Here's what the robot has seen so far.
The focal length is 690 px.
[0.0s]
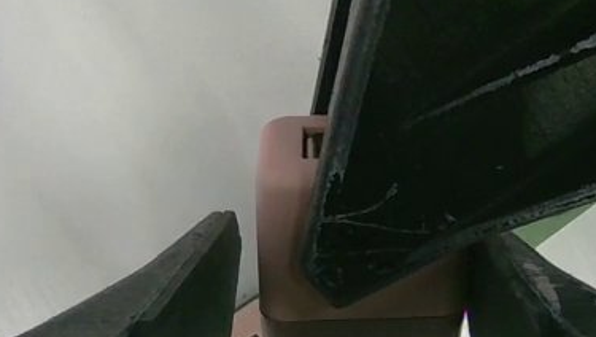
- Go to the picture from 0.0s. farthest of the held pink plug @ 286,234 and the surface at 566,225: The surface at 566,225
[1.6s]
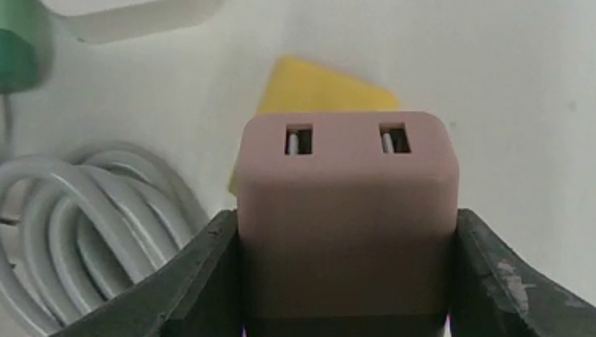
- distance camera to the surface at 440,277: 125 millimeters
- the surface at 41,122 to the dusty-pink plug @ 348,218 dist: 140 millimeters
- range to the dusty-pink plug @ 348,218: 120 millimeters
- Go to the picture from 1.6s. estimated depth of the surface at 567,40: 234 millimeters
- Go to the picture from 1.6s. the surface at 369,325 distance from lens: 130 millimeters
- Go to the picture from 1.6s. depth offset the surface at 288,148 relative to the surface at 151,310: 32 millimeters
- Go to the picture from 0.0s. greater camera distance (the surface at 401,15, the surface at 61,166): The surface at 61,166
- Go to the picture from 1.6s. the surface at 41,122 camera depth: 225 millimeters
